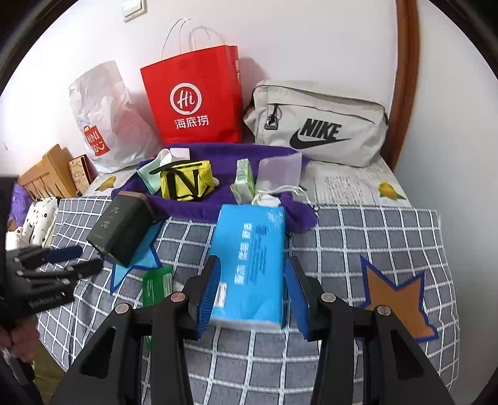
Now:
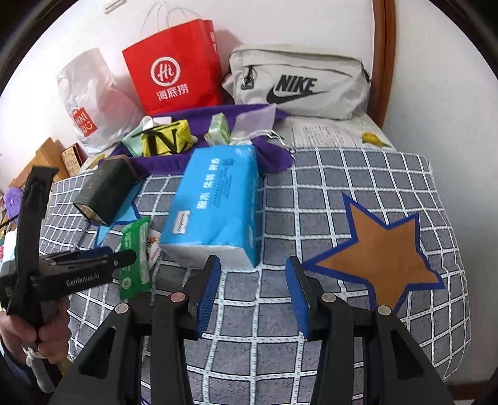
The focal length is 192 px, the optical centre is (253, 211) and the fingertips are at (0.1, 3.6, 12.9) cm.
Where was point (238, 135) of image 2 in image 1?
[263, 186]
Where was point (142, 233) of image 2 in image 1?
[165, 285]
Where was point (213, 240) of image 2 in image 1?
[251, 316]
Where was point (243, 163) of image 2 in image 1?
[276, 232]
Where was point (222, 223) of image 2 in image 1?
[260, 301]
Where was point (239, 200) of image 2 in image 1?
[275, 277]
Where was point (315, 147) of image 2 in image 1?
[338, 204]
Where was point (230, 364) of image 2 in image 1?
out of view
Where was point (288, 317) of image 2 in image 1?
[310, 372]
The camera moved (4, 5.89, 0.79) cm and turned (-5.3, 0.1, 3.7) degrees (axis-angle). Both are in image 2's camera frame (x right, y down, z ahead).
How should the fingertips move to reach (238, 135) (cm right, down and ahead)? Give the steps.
In image 1: (263, 186)
Lens distortion: too large to triangulate
Depth: about 32.0 cm
Right of the camera: about -2.6 cm
Down from the camera: about -13.6 cm
From the fingertips = (right, down, depth) - fingertips = (-2.6, -13.6, 32.0) - (0.1, 3.6, 12.9) = (-2.7, -17.2, 19.1) cm
Between the fingers? no
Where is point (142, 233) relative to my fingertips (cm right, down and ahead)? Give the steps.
In image 1: (165, 285)
Lens distortion: too large to triangulate
Depth: about 23.8 cm
Right of the camera: about -15.7 cm
Down from the camera: about 3.0 cm
From the fingertips = (right, down, depth) - fingertips = (-15.7, 3.0, 23.8) - (0.1, 3.6, 12.9) = (-15.8, -0.6, 10.9) cm
Between the fingers? no
